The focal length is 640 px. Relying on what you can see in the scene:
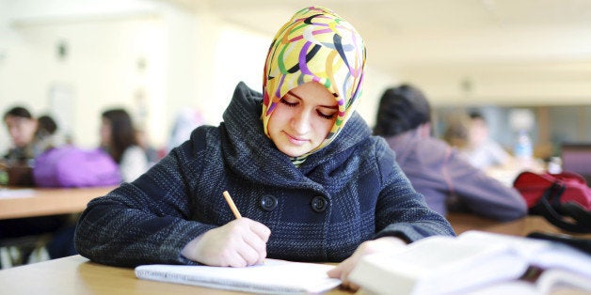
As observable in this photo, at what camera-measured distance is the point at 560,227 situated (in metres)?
2.05

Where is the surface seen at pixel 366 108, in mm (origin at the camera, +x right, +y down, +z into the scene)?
(1611, -886, 14461)

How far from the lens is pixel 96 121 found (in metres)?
8.77

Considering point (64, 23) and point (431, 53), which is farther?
point (431, 53)

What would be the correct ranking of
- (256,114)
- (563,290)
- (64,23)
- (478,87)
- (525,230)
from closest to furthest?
(563,290)
(256,114)
(525,230)
(64,23)
(478,87)

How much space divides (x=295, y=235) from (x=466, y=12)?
8.09 m

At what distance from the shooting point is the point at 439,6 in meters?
8.22

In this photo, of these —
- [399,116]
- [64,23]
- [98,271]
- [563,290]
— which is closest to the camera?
[563,290]

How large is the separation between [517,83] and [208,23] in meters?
9.31

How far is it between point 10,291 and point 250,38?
30.6 ft

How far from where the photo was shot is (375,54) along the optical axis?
12.2 meters

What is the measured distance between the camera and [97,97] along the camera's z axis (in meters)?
8.89

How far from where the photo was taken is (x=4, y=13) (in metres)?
7.67

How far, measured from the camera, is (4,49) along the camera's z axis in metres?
7.55

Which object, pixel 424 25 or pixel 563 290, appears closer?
pixel 563 290

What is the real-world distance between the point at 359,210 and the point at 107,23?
27.4 feet

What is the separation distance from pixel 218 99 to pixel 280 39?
722cm

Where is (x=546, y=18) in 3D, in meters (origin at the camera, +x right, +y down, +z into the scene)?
(3.51, -1.81, 8.93)

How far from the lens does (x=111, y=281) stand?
0.94 meters

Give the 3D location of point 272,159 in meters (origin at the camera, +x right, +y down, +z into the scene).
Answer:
(-0.04, 0.02, 1.14)

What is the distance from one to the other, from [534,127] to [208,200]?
50.6ft

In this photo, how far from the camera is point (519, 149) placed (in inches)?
280

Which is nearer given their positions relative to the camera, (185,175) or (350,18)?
(185,175)
